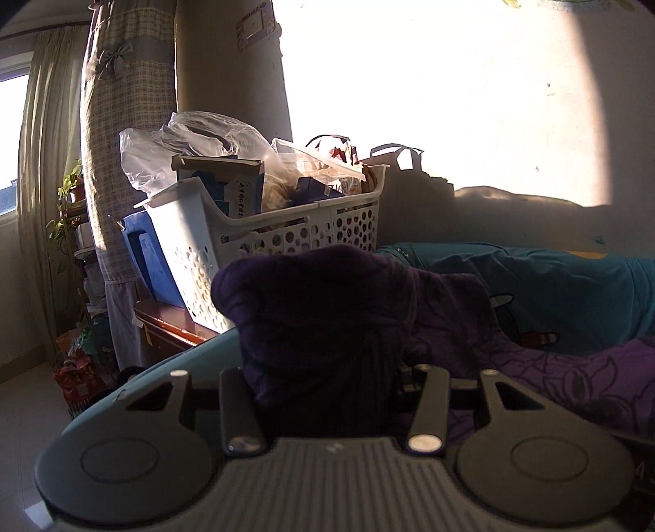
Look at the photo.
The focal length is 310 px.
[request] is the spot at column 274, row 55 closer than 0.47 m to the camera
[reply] Nope
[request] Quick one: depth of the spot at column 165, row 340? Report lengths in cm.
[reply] About 54.7 cm
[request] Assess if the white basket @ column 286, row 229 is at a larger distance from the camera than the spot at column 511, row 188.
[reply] Nope
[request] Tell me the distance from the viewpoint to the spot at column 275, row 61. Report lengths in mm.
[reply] About 672 mm
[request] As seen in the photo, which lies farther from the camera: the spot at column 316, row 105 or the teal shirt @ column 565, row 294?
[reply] The spot at column 316, row 105
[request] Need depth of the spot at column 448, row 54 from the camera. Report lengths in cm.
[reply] About 44.4 cm
